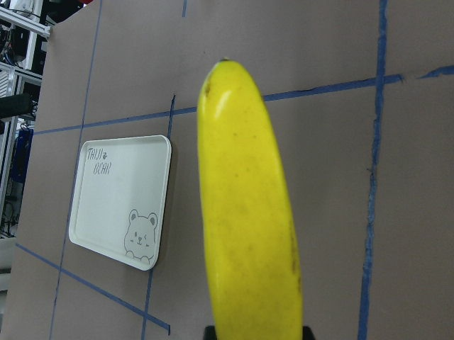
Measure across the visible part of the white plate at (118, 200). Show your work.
Physical span ~ 26.9 cm
Edges: (111, 257), (127, 138)
Span in the image = sqrt((127 - 111)**2 + (257 - 138)**2) = 120 px
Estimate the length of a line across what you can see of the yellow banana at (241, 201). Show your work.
Physical span ~ 3.2 cm
Edges: (202, 205), (288, 197)
Span in the image = sqrt((288 - 202)**2 + (205 - 197)**2) = 86 px
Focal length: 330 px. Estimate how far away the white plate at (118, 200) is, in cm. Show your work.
Distance from the camera = focal length * physical span / span in the image = 330 * 26.9 / 120 = 74.0 cm
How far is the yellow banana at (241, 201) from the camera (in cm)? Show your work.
Distance from the camera = focal length * physical span / span in the image = 330 * 3.2 / 86 = 12.3 cm
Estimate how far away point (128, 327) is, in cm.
65.9
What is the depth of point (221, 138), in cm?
12.5
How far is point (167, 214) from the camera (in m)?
0.627
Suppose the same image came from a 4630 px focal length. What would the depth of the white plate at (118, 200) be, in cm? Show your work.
Distance from the camera = focal length * physical span / span in the image = 4630 * 26.9 / 120 = 1037.9 cm
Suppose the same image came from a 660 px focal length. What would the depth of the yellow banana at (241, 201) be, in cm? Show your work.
Distance from the camera = focal length * physical span / span in the image = 660 * 3.2 / 86 = 24.6 cm
